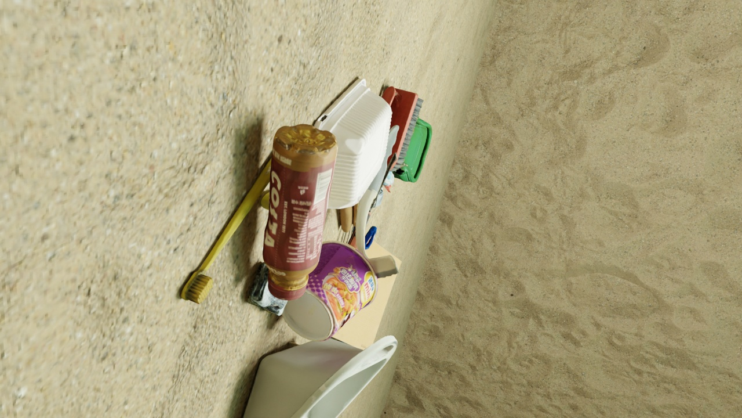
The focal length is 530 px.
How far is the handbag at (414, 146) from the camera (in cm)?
106.8
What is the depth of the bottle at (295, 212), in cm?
50.9
